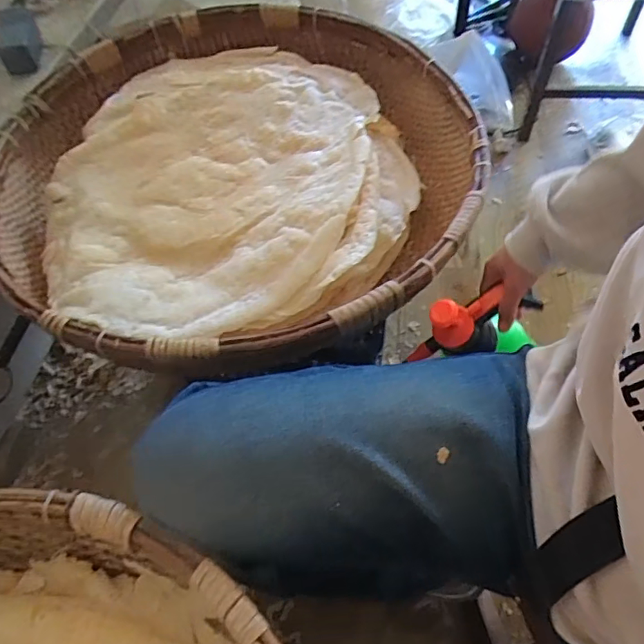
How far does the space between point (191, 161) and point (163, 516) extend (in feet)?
1.727

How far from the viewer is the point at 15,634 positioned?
44.2cm

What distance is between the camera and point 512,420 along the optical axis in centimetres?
42.4

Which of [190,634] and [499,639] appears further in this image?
[499,639]

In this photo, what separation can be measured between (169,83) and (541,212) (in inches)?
24.72

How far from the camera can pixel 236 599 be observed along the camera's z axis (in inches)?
14.76

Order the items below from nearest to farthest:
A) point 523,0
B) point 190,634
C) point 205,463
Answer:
point 205,463 → point 190,634 → point 523,0

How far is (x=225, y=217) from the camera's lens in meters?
0.695

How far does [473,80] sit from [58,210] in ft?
3.464

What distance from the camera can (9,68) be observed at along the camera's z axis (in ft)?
2.691

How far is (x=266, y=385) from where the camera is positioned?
0.459 metres

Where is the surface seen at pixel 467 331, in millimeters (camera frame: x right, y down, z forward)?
(175, 12, 600)

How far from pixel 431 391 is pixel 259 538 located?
18.9 centimetres

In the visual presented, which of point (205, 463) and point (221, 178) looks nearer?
point (205, 463)

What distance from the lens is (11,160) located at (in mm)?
756

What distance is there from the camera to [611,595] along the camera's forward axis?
0.320m

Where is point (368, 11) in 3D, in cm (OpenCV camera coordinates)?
(12.4, -82.4, 132.9)

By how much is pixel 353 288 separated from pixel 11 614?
0.503m

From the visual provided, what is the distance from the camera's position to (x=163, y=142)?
767mm

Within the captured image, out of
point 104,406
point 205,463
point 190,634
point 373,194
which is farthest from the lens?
point 104,406

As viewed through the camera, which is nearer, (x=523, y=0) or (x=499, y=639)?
(x=499, y=639)

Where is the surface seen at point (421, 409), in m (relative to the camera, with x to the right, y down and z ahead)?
(0.084, 0.075, 0.425)

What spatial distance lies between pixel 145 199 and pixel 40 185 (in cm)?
23.7
